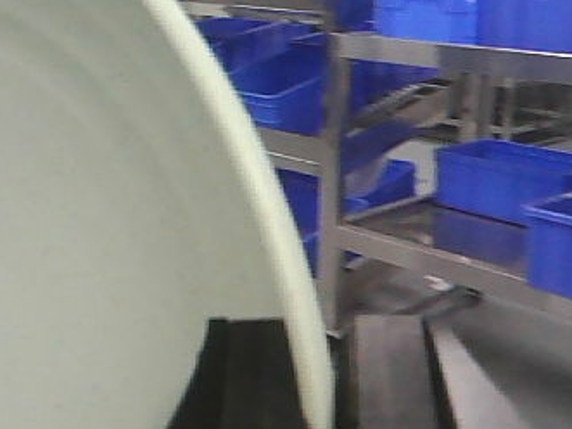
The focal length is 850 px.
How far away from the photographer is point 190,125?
0.13 m

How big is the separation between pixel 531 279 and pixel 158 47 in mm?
1827

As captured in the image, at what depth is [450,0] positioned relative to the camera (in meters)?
1.95

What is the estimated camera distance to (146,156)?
5.78 inches

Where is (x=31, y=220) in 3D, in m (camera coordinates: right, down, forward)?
(-0.047, 0.001, 0.163)

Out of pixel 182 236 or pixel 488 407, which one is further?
pixel 182 236

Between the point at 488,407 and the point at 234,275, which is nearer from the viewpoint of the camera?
the point at 488,407

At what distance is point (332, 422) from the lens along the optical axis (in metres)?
0.10

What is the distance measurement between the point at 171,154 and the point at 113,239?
0.91 inches

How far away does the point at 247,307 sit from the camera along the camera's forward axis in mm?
130

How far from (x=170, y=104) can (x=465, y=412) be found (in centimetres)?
6.9

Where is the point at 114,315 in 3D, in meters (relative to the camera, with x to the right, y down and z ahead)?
(-0.030, 0.018, 0.155)

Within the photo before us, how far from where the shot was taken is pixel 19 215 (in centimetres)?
16.4

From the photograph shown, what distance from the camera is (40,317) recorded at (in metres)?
0.16

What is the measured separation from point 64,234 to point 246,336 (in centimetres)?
6.4

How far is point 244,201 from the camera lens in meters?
0.13

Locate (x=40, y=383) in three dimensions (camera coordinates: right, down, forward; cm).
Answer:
(-4.5, 3.1, 16.2)

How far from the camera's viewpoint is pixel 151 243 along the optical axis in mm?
149

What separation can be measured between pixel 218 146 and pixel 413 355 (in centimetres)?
4.4
